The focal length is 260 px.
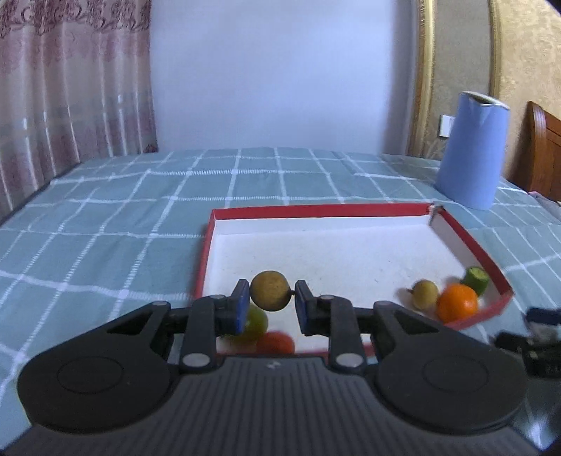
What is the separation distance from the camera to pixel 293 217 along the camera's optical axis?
1.027ft

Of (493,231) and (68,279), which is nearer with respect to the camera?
(68,279)

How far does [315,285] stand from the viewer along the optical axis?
24.4 centimetres

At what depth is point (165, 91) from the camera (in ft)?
3.513

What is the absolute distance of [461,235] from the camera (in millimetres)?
276

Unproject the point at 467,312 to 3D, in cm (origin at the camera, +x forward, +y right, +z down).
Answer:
(17.4, 17.2, 8.0)

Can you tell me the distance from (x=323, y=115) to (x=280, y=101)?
7.43 inches

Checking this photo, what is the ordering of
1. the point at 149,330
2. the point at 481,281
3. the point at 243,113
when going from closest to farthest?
the point at 149,330 → the point at 481,281 → the point at 243,113

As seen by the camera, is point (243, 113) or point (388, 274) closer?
point (388, 274)

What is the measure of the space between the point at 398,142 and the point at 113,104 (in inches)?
50.19

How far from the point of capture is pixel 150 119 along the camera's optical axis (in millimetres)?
1145

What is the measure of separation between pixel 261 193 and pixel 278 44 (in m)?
0.821

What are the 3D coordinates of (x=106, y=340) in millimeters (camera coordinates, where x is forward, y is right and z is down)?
(60, -50, 35)

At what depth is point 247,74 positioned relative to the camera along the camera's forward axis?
975mm

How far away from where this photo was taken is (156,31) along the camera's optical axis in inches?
35.78

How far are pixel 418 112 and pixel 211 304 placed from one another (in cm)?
102.6

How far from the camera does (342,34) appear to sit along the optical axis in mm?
816

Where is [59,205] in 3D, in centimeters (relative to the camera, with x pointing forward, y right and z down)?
(36.8, -40.0, -3.0)

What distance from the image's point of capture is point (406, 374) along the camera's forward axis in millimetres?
50

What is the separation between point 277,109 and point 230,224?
34.21 inches

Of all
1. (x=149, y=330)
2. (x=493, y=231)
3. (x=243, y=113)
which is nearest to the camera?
(x=149, y=330)

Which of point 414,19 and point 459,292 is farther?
point 414,19

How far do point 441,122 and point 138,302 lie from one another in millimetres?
1095
